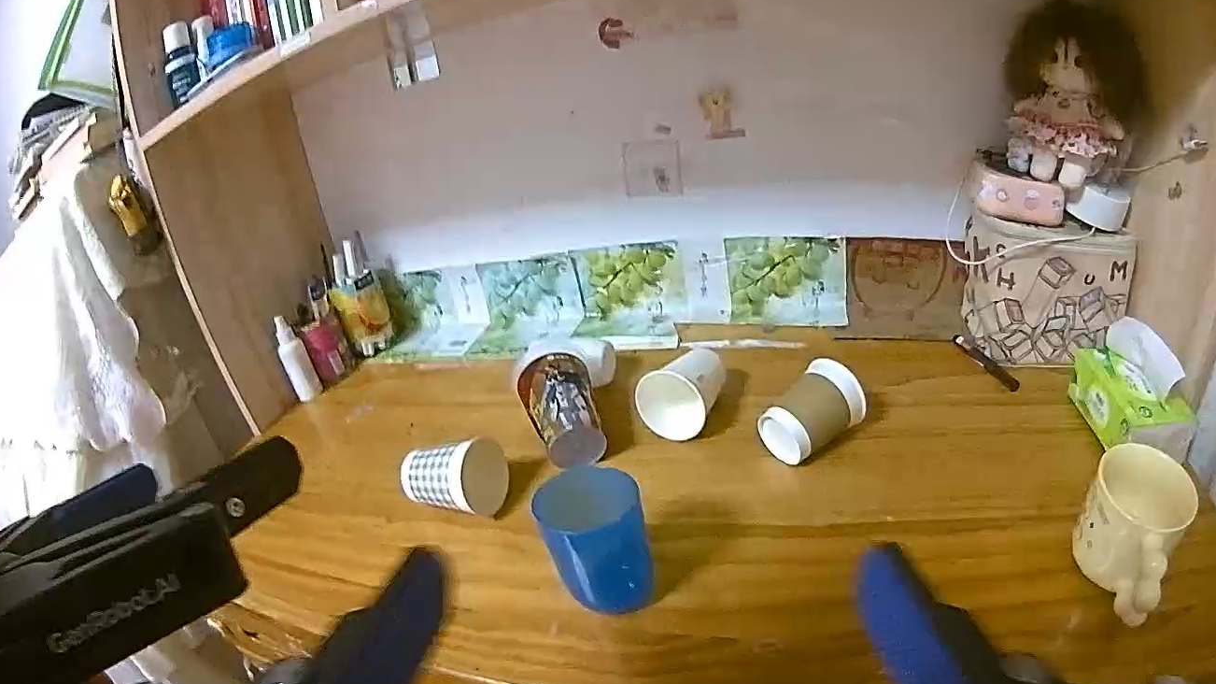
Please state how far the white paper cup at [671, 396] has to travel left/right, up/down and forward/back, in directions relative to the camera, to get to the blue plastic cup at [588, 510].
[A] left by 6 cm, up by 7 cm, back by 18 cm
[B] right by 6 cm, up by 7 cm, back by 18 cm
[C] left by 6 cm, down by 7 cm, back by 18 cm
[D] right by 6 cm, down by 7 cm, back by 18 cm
C

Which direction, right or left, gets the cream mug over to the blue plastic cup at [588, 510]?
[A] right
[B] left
B

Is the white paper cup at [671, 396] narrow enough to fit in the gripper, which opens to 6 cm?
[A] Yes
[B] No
B

